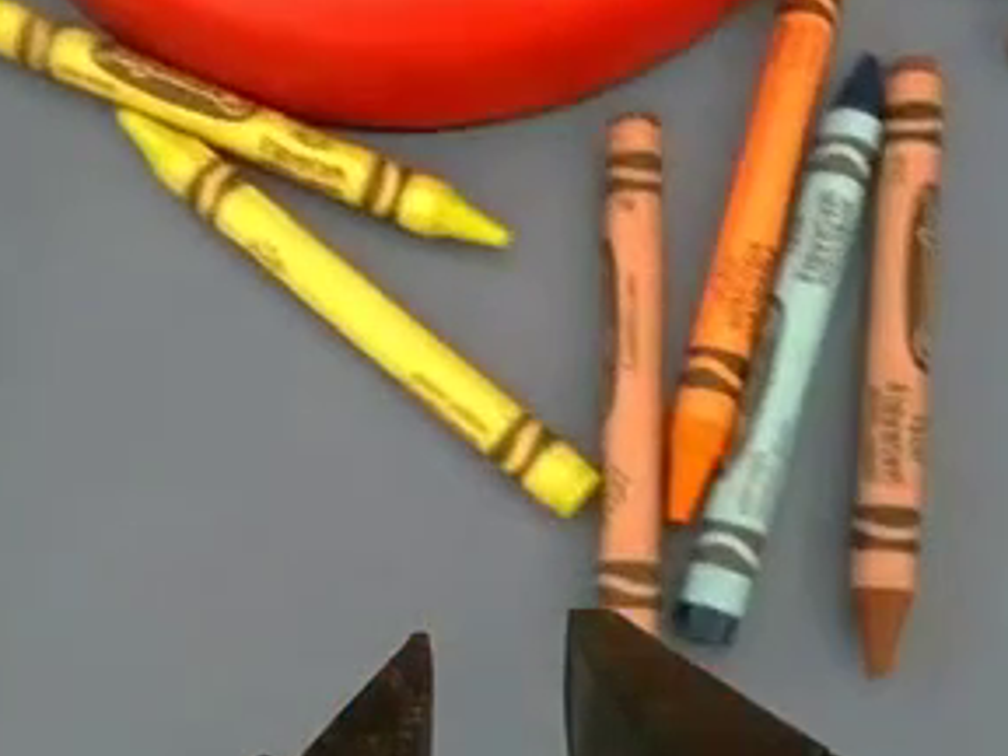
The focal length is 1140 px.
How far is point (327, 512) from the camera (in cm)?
16.6
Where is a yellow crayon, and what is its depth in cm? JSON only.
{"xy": [418, 362], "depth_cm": 16.3}
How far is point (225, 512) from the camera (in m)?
0.167
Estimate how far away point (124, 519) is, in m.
0.168
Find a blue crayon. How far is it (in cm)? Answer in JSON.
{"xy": [838, 162], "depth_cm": 16.5}
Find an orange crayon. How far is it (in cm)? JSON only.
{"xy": [754, 225], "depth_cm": 16.3}
